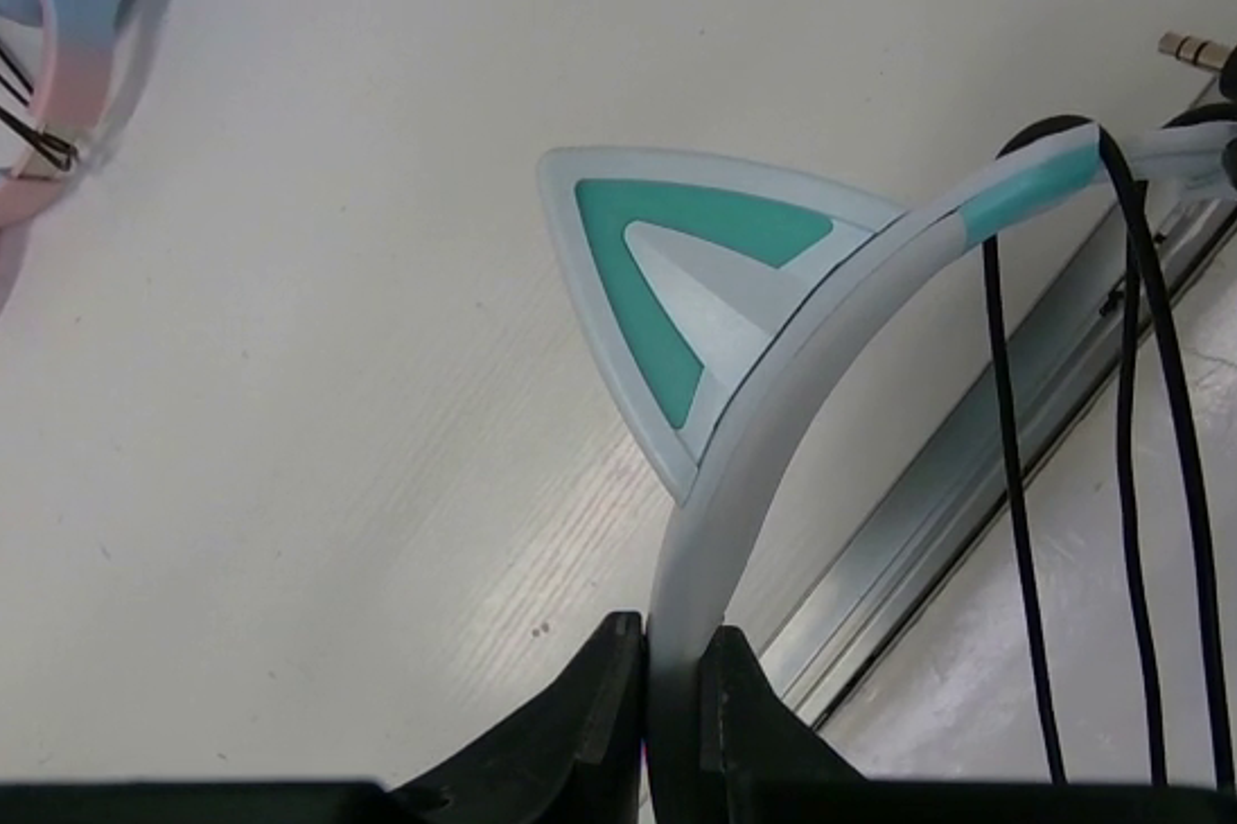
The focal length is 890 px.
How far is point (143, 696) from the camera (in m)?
0.421
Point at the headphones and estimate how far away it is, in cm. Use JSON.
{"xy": [66, 102], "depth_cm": 35.2}
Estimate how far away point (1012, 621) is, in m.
0.372
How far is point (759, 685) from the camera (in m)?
0.111
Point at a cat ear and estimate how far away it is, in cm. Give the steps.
Position in the image: (694, 253)
Endpoints: (540, 165), (770, 340)
Apparent size = sqrt((770 - 540)**2 + (340 - 165)**2) = 289 px
Real size ~ 4.0 cm
Distance from the camera = focal length * real size / apparent size = 890 * 4.0 / 289 = 12.3 cm
